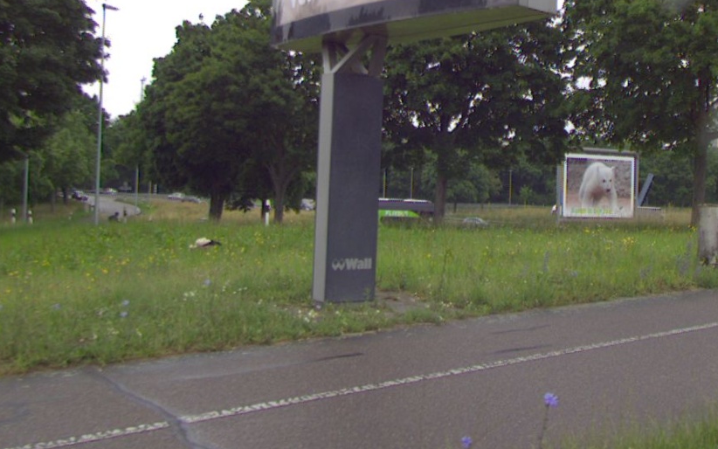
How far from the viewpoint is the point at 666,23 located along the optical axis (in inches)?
1151

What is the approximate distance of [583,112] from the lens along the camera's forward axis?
38288 millimetres

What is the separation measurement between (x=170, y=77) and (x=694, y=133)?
100.0ft

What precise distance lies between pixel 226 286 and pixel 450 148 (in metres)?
29.5

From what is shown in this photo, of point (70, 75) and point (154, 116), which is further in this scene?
point (154, 116)

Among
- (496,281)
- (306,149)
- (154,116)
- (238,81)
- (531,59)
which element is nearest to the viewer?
(496,281)

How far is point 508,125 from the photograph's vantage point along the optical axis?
37.8 meters

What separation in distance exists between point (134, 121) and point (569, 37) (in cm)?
2949

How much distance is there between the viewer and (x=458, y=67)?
35.9 meters

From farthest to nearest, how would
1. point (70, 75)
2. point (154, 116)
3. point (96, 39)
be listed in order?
1. point (154, 116)
2. point (96, 39)
3. point (70, 75)

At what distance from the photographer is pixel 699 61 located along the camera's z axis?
2798 cm

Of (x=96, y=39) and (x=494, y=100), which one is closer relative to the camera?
(x=494, y=100)

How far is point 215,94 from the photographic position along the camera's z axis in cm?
4151

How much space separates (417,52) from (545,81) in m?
8.52

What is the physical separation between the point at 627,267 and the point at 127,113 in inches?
2233

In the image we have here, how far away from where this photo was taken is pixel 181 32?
55.3 meters

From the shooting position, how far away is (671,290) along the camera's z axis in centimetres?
1022

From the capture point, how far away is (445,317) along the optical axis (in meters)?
7.88

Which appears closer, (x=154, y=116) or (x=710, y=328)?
(x=710, y=328)

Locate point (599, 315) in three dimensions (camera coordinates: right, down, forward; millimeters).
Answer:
(2343, 849, 8331)

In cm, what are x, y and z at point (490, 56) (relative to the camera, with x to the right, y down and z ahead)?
(531, -650, 3439)

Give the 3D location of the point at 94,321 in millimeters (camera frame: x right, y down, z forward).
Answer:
(-2063, 731, 6997)

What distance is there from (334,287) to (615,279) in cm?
364
